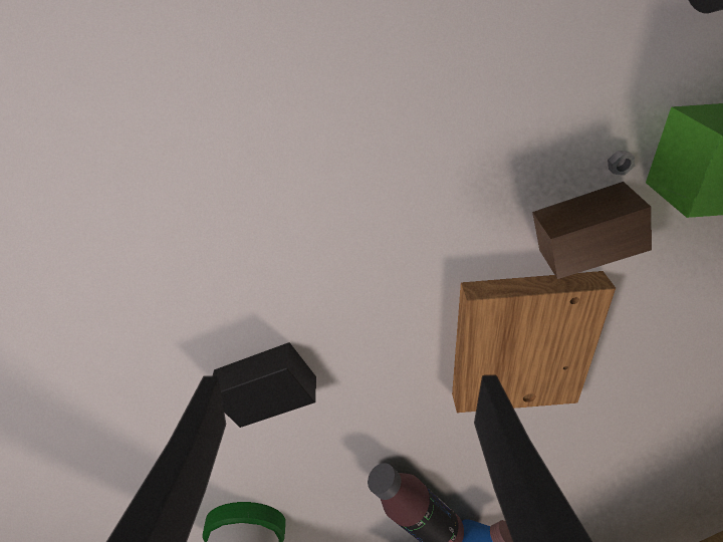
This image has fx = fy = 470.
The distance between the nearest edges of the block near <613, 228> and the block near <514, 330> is 2.3 cm.
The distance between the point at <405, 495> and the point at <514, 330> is 21.5 cm.
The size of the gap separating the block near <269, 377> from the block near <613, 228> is 19.9 cm.
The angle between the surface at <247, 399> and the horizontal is 0°.
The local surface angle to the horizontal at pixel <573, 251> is 0°.
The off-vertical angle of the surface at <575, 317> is 90°.
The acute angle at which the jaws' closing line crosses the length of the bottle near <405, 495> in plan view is 57°.
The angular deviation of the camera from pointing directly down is 37°.
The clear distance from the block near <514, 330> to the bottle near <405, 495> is 9.8 cm.
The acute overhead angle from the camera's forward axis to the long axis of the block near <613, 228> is 73°.
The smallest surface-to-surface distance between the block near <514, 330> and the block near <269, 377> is 11.7 cm.
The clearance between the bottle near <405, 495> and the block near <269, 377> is 13.4 cm.
